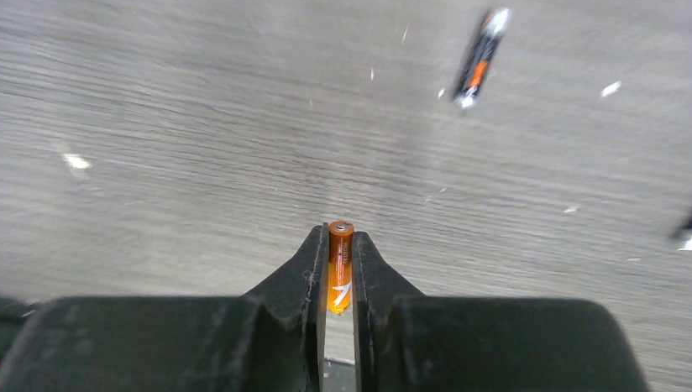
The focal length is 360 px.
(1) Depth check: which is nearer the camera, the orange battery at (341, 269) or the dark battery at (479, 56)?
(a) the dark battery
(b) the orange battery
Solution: (b)
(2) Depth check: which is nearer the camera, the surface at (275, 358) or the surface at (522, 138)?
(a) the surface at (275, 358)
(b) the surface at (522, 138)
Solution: (a)
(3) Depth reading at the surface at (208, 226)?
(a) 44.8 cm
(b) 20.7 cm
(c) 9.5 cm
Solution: (b)
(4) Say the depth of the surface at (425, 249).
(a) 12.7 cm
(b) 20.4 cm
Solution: (b)
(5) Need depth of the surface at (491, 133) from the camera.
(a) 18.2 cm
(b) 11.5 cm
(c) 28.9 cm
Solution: (a)
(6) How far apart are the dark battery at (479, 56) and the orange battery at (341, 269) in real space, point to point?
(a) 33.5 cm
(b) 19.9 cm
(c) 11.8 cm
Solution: (c)
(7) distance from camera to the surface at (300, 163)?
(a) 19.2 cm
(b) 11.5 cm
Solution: (a)
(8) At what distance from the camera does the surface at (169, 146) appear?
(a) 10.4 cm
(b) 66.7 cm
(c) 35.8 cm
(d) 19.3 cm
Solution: (d)
